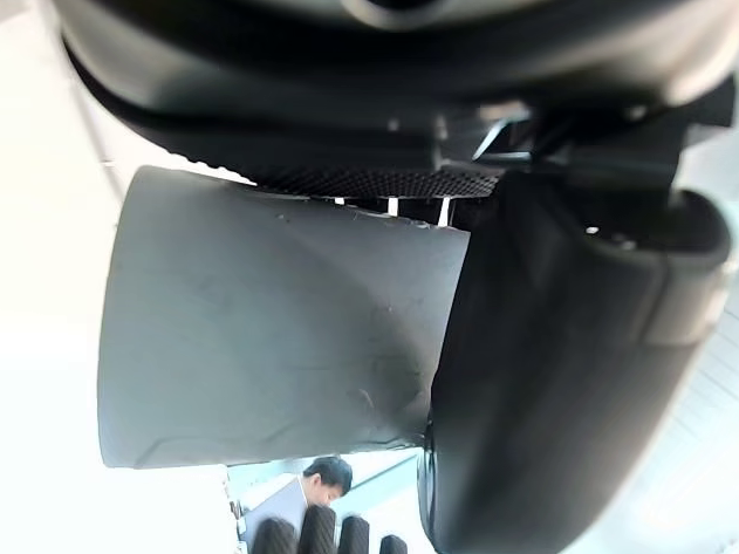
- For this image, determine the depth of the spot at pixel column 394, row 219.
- 87mm
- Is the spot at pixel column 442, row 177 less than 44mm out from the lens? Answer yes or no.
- No
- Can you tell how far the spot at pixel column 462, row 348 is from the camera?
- 62mm
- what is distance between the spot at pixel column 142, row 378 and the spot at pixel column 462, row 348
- 62mm
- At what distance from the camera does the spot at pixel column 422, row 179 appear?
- 68mm
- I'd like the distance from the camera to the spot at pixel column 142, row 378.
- 70mm
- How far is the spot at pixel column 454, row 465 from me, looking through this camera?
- 65mm
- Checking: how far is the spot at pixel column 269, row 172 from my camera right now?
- 67mm
